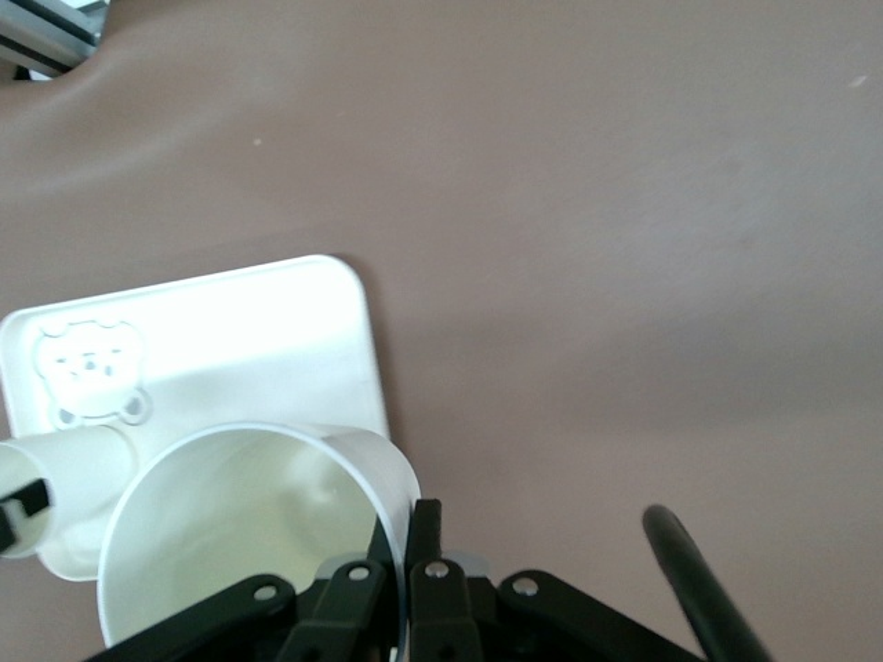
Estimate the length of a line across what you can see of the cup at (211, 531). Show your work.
True span ≈ 8.0 cm
Edge pixels: (106, 536), (407, 524)
Apparent span = √((407 − 106)² + (536 − 524)²) = 301 px
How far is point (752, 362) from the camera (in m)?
0.34
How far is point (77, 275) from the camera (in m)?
0.41
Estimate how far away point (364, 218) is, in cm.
37.0
